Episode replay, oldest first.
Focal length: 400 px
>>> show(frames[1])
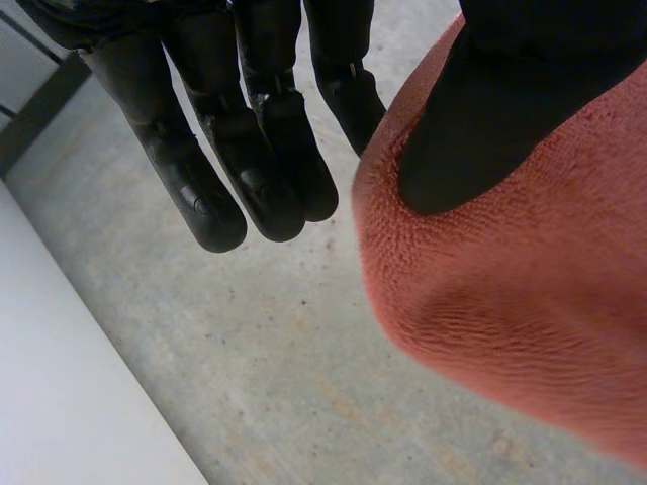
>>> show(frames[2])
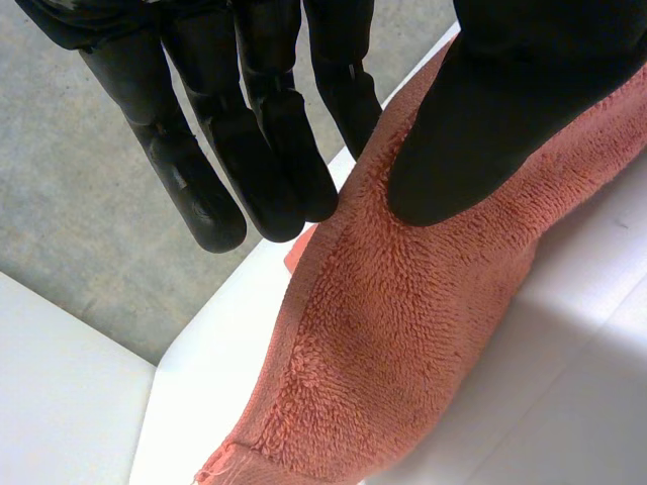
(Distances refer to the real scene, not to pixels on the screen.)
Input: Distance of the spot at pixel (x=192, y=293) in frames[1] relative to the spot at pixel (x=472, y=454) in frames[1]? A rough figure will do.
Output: 53 centimeters or so.
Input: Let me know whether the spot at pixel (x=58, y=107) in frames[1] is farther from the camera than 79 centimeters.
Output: yes
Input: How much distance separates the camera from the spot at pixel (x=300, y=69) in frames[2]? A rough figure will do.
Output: About 62 centimeters.
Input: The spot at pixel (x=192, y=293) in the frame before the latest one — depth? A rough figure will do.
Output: Maybe 74 centimeters.
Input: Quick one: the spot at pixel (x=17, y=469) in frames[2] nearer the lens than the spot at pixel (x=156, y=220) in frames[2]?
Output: yes
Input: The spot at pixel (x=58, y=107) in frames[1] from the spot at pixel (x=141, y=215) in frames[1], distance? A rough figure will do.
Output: Just about 52 centimeters.
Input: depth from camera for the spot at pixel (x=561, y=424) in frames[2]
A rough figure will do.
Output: Looks like 14 centimeters.
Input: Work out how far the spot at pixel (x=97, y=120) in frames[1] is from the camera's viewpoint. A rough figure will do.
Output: Close to 106 centimeters.
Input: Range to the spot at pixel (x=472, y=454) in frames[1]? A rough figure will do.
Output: It's about 48 centimeters away.
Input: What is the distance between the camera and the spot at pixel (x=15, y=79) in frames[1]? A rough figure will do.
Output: Somewhere near 101 centimeters.
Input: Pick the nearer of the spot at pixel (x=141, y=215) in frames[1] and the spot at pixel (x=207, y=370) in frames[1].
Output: The spot at pixel (x=207, y=370) in frames[1], I think.
